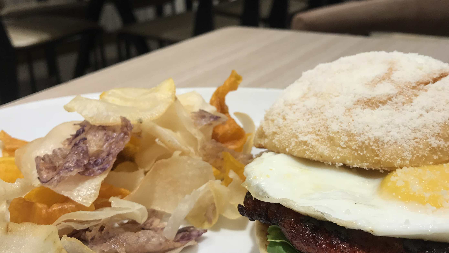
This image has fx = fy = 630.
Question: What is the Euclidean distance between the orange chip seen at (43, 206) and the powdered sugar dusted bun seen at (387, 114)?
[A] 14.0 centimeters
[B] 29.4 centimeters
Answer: [A]

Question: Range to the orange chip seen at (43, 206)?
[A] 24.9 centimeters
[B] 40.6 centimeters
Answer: [A]

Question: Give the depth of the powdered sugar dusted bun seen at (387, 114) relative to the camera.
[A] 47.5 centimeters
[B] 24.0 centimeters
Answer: [B]

